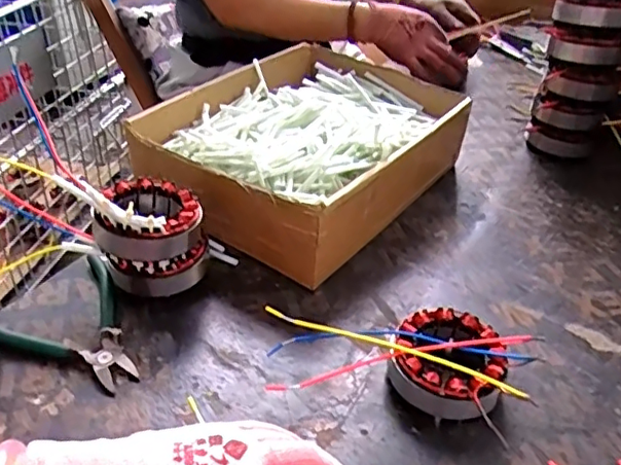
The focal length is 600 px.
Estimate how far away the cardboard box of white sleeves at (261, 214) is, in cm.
67.2
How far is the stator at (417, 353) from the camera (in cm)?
46.0
